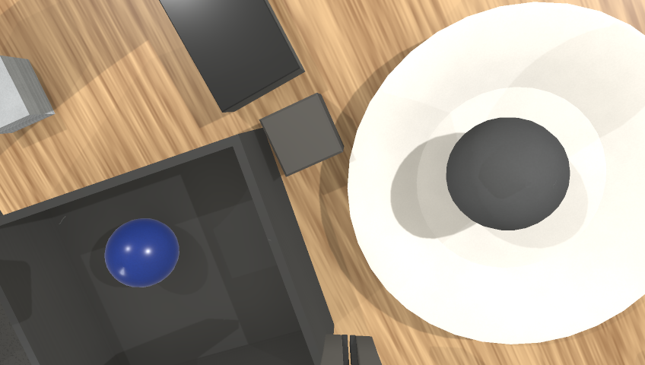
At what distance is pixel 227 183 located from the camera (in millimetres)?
247

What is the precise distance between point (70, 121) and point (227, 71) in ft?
0.371

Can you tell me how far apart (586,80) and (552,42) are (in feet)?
0.095

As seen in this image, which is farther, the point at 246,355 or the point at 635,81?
the point at 246,355

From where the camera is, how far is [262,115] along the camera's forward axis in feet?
0.790

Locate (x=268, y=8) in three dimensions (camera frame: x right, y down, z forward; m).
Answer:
(-0.027, -0.088, 0.206)

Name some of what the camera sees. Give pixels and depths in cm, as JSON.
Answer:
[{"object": "block", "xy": [302, 134], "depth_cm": 20.8}, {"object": "bin", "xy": [208, 281], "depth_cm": 26.0}, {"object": "ball", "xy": [507, 173], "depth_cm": 17.9}, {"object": "plate", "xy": [543, 261], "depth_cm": 24.1}]

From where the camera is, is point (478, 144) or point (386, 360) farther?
point (386, 360)

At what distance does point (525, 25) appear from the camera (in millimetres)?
206

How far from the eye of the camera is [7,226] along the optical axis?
0.742 ft

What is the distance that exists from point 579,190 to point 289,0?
197mm

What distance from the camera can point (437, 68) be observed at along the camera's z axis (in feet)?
0.705

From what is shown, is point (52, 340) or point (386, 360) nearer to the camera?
point (52, 340)

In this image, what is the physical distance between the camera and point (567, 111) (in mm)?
225

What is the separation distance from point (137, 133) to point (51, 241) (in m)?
0.086

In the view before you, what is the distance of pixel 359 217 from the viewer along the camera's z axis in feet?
0.749

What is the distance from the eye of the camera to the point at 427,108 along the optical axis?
0.225 metres

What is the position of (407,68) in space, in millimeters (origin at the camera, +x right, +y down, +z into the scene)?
(44, -60, 211)
